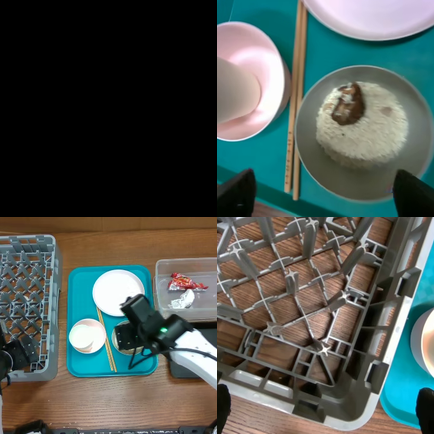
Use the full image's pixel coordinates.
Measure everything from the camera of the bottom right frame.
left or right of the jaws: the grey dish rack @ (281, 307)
Left
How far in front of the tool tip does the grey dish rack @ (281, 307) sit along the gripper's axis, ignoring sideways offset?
177 mm
